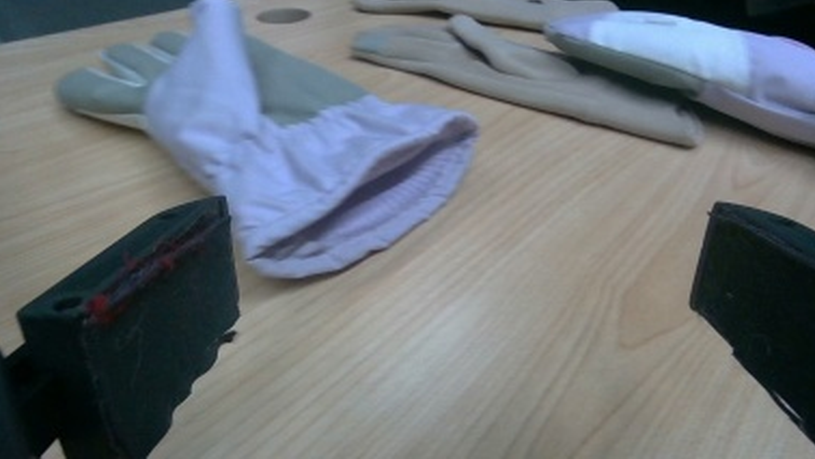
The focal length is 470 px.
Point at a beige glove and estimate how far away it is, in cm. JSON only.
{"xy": [516, 74], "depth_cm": 31.1}
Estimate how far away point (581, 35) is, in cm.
29.6
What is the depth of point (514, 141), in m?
0.262
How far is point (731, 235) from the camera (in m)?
0.078
